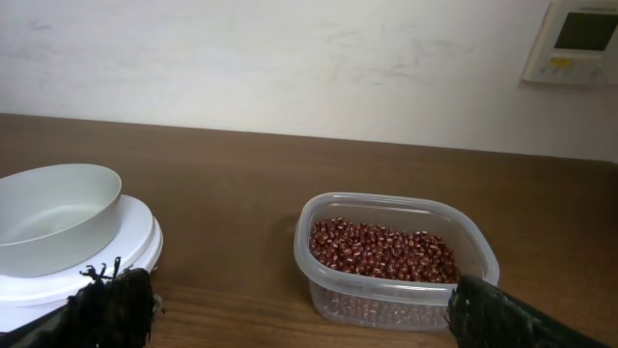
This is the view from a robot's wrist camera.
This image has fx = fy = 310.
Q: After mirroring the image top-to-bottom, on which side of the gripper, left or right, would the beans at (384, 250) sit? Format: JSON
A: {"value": "right"}
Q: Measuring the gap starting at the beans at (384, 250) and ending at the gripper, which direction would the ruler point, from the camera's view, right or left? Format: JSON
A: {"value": "left"}
